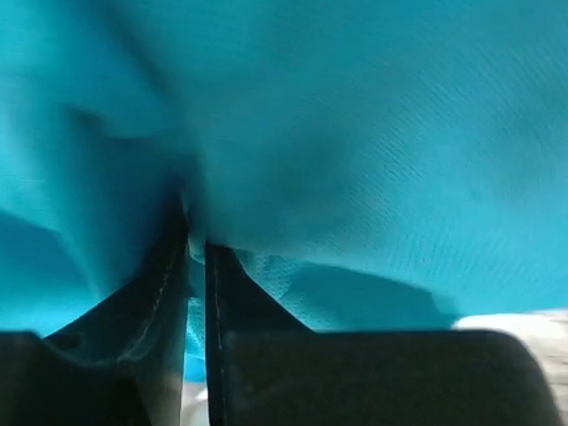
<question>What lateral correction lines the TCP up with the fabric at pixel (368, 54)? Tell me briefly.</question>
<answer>For the fabric at pixel (368, 54): 1.3in to the right.</answer>
